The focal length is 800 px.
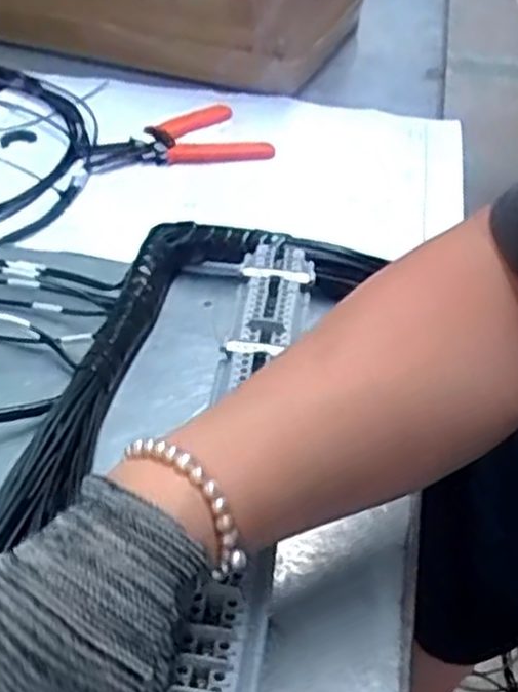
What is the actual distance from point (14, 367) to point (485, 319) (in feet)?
0.91

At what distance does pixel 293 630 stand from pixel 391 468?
3.81 inches

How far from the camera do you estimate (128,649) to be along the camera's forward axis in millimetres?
217

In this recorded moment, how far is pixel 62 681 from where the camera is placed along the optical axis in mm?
205

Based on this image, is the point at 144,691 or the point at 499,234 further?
the point at 499,234

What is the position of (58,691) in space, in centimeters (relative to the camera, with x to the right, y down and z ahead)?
(-5.4, 9.4, 20.4)

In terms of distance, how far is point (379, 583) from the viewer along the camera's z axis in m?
0.37

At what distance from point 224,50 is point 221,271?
13.39 inches

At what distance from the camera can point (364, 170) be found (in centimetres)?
79.0

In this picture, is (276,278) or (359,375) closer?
(359,375)

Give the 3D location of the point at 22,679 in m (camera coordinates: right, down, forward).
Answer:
(-0.064, 0.090, 0.202)

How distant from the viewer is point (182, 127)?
750 millimetres

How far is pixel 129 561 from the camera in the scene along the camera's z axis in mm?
227

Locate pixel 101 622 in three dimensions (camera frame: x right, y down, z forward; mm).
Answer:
(-45, 78, 216)

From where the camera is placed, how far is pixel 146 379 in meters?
0.47

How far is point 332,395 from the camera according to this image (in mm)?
284

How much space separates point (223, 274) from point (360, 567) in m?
0.25

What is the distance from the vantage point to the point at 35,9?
90.4 cm

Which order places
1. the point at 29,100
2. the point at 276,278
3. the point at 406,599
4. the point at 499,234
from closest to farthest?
the point at 499,234 < the point at 406,599 < the point at 276,278 < the point at 29,100

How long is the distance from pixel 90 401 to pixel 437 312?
19.7cm

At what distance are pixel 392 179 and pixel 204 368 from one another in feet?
1.26

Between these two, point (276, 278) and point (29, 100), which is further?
point (29, 100)

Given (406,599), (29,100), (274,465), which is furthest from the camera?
(29,100)
